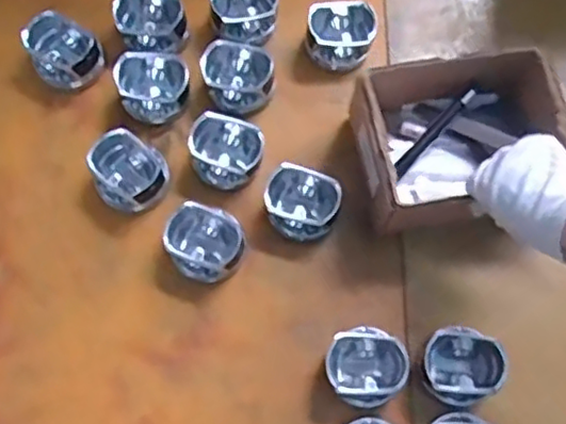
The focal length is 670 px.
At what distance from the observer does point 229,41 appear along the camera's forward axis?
0.727 m

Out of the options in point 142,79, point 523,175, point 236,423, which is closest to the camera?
point 523,175

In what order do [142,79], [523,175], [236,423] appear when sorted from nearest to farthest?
1. [523,175]
2. [236,423]
3. [142,79]

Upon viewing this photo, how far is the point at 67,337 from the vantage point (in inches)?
26.69

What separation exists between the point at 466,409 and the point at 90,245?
0.410m

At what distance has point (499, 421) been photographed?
0.668 meters

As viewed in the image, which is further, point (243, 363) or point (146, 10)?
point (146, 10)

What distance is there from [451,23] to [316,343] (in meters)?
0.396

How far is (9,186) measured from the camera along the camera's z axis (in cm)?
69.9

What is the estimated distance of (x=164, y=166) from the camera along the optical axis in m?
0.691

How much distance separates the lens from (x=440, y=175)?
2.224 feet

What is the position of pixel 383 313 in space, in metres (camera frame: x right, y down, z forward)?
(0.101, 0.103, 0.675)

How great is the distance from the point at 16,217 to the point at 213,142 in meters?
0.215

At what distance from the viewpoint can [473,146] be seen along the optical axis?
27.37 inches

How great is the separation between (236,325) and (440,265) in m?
0.219

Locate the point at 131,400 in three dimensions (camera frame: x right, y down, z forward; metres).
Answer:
(-0.149, 0.185, 0.664)

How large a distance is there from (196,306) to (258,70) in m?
0.260

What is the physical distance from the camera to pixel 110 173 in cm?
69.1

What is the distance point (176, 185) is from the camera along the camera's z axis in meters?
0.722

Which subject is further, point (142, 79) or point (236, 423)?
point (142, 79)

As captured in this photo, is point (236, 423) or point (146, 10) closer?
point (236, 423)

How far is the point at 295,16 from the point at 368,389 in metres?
0.419

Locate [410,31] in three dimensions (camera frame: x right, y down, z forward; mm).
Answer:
(146, -206, 763)
